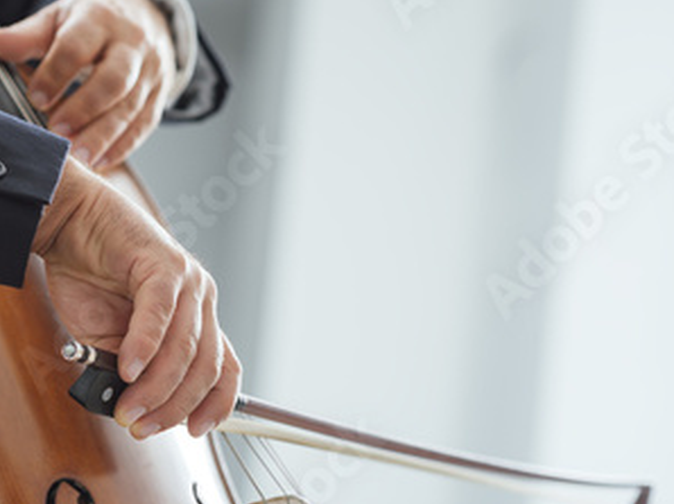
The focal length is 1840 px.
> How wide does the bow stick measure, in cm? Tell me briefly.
Just about 1.4 cm.
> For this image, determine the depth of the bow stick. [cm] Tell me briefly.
Close to 115.2 cm.
